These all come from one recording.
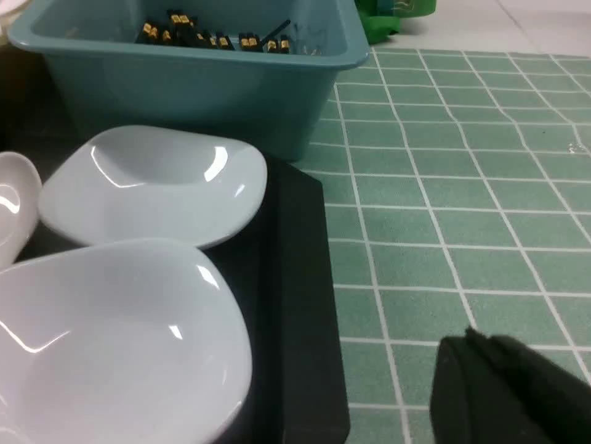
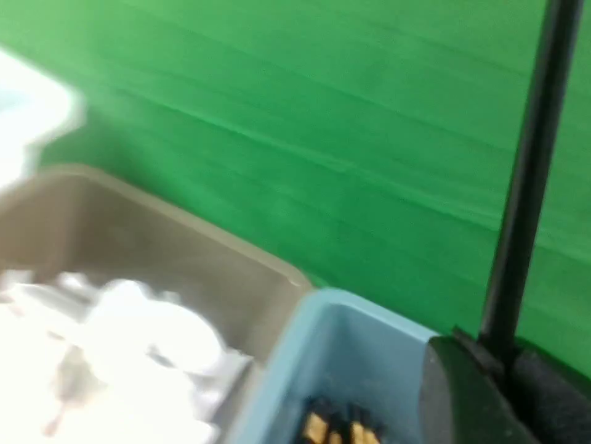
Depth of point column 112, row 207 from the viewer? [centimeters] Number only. 40.3
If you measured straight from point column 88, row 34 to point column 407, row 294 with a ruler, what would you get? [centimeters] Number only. 27.3
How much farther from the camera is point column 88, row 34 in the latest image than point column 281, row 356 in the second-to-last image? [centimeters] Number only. 13.3
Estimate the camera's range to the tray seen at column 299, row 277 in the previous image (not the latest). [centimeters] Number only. 28.0
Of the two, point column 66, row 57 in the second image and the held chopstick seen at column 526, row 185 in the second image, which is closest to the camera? held chopstick seen at column 526, row 185 in the second image
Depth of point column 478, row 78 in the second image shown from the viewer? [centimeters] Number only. 30.0
